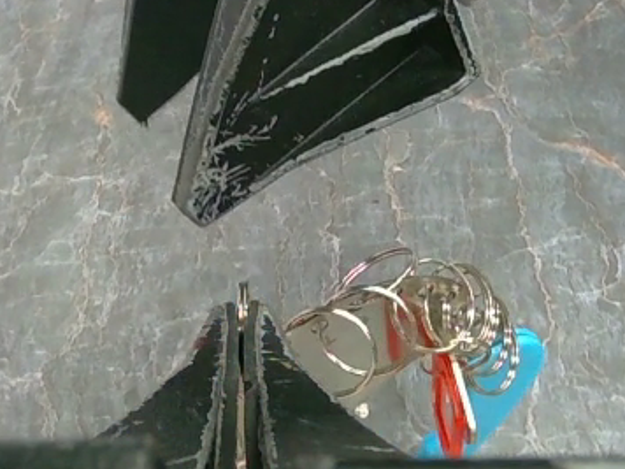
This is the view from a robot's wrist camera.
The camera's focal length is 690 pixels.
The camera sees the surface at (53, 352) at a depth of 37.1 centimetres.
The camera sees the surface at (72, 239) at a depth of 42.0 centimetres.
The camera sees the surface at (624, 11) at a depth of 49.2 centimetres.
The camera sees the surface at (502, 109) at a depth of 44.7 centimetres.
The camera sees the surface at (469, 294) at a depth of 16.6 centimetres.
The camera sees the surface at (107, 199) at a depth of 43.7 centimetres.
